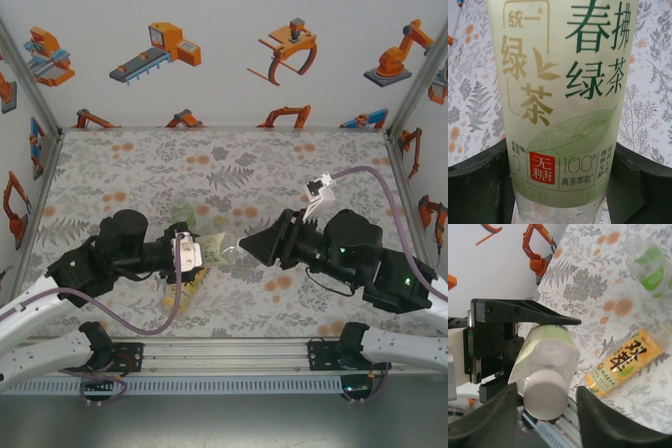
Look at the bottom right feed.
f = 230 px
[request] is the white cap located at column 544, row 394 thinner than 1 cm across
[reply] no
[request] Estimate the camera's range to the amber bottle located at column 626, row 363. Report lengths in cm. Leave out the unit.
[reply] 42.6
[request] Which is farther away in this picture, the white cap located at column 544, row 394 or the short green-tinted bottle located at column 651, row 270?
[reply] short green-tinted bottle
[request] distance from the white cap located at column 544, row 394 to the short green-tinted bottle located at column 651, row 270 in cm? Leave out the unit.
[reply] 35.1
